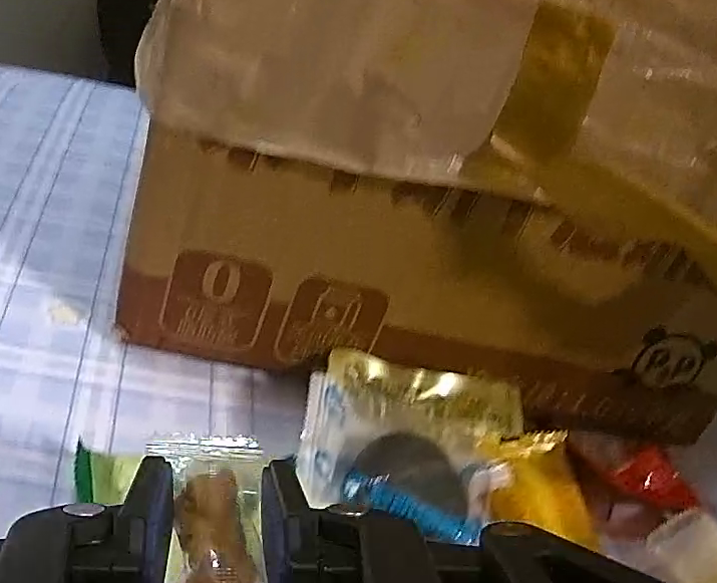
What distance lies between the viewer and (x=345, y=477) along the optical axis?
24.0 cm

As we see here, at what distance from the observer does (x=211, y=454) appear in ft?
0.450

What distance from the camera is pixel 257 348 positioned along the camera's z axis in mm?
287

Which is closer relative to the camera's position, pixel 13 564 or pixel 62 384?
pixel 13 564

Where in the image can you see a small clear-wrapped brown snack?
(214, 539)

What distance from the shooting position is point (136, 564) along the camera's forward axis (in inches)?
3.57

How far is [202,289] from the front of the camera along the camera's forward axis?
10.55 inches

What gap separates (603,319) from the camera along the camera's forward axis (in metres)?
0.297

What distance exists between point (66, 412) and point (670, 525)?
0.240m

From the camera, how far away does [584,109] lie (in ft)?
0.781

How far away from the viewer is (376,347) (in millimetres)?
293

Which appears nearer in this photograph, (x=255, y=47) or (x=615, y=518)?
(x=255, y=47)

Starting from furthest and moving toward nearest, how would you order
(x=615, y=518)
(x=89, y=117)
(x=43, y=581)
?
(x=89, y=117) → (x=615, y=518) → (x=43, y=581)

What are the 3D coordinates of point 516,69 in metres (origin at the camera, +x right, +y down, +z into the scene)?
(0.052, -0.069, 0.227)

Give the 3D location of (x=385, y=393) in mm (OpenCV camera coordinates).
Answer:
(11, 39, 287)

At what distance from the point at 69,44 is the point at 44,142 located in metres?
1.190

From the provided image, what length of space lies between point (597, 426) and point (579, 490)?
0.043 m

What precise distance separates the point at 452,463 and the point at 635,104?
0.141 m
